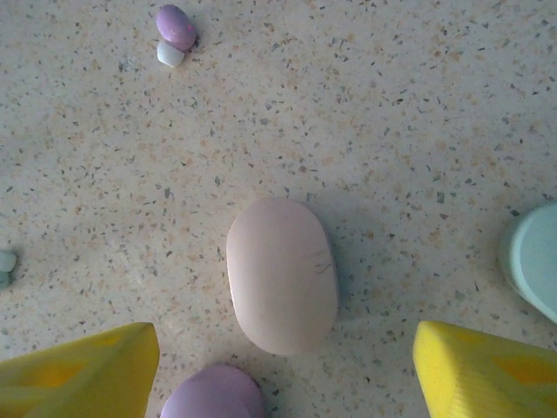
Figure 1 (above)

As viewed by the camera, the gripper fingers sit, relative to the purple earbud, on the right.
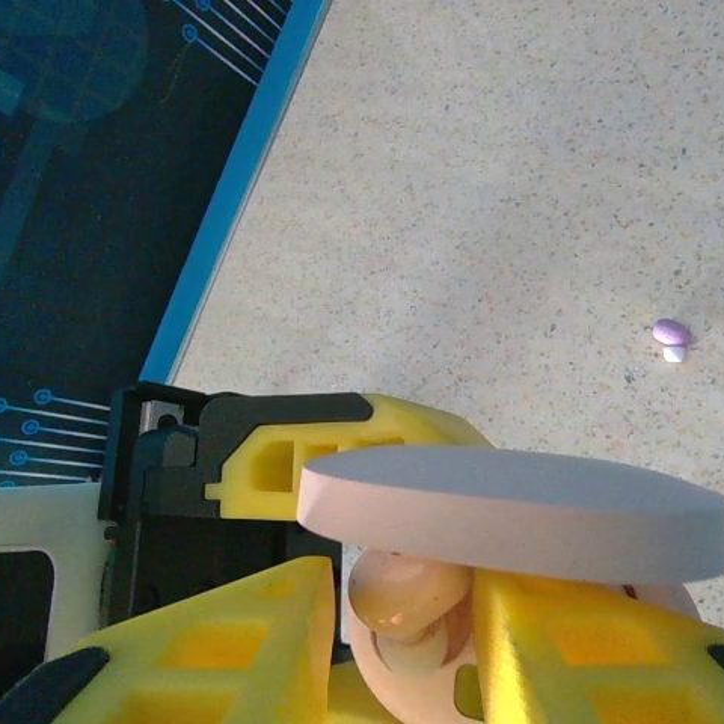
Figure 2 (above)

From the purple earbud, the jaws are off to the left as seen in the photo.
